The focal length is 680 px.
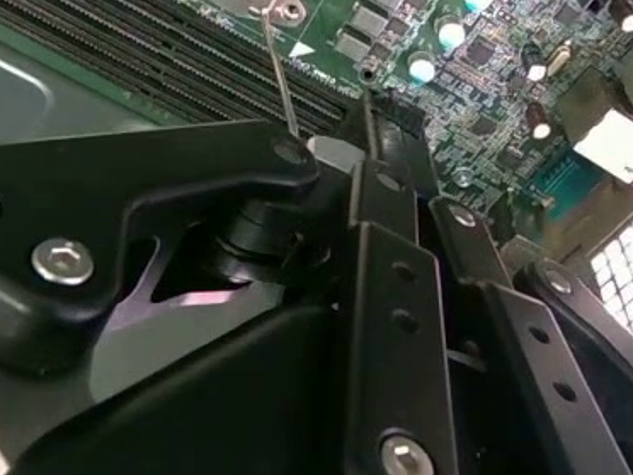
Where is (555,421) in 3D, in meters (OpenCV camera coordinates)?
(0.027, 0.021, 0.078)

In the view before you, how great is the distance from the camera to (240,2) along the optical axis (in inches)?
8.09

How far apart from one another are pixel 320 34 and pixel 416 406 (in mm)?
163

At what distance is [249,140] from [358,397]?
0.054 metres

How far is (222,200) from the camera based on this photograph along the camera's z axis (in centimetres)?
10.3

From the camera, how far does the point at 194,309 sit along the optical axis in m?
0.107

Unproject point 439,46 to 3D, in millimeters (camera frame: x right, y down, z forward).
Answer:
(39, -61, 209)

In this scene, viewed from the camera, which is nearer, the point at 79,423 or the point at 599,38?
the point at 79,423

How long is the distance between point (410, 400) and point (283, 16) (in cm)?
16.2

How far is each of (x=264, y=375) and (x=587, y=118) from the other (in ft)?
0.511

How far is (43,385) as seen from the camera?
73mm

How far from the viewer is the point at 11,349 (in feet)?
0.232

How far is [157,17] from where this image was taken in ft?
0.698

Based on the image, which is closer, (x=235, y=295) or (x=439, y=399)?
(x=439, y=399)

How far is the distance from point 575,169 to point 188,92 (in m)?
0.135

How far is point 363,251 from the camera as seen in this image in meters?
0.094

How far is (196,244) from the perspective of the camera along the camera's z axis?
0.360 feet

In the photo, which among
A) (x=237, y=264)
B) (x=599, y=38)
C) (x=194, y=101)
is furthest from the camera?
(x=194, y=101)

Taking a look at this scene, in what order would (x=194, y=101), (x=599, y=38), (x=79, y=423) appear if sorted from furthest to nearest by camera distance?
1. (x=194, y=101)
2. (x=599, y=38)
3. (x=79, y=423)

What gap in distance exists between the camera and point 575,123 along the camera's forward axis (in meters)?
0.201

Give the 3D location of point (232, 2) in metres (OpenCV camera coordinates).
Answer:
(-0.026, -0.074, 0.206)

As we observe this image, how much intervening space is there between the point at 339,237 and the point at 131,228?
0.034 meters

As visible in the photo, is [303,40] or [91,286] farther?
[303,40]
